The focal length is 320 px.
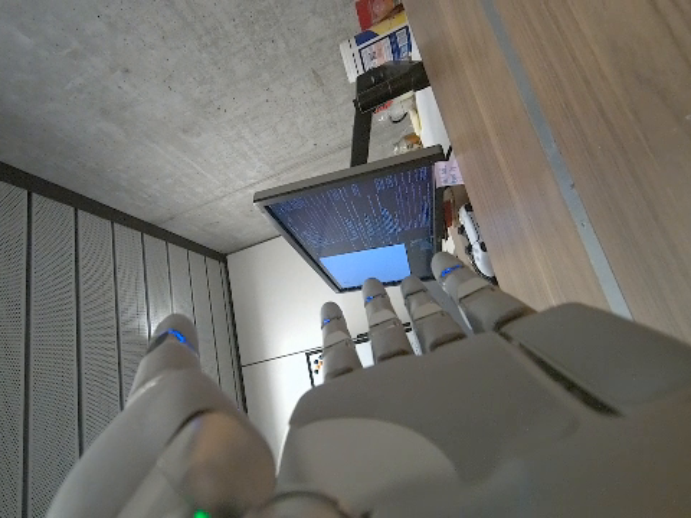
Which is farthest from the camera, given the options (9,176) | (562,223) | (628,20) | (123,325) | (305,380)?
(305,380)

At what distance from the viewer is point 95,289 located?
1.460 metres

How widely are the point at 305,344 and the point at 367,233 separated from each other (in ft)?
5.370

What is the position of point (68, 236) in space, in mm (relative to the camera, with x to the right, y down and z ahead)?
(-1340, -99, 1407)

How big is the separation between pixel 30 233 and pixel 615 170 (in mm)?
1858

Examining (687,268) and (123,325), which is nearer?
(687,268)

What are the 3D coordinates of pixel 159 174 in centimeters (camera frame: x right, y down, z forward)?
(-94.9, -39.1, 154.0)

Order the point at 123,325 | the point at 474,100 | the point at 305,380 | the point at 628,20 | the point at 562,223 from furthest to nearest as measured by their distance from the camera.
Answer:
the point at 305,380, the point at 123,325, the point at 474,100, the point at 562,223, the point at 628,20

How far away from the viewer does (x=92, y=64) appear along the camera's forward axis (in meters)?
0.992

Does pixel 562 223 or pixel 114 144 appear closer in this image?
pixel 562 223

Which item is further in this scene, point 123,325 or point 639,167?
point 123,325

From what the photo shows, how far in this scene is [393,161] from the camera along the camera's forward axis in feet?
1.916

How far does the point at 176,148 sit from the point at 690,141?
63.84 inches

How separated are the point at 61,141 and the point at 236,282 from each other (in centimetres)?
148.2

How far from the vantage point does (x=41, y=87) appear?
1.001m

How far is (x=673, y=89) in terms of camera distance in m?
0.151

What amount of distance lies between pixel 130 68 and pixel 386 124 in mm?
1142

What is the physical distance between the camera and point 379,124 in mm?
1684

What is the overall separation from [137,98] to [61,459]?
4.402 ft

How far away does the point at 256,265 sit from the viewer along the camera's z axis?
2.513m

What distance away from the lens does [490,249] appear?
479 mm

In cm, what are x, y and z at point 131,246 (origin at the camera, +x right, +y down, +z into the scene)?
(-124.6, -6.5, 173.2)

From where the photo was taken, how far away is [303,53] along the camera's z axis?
118.4 centimetres
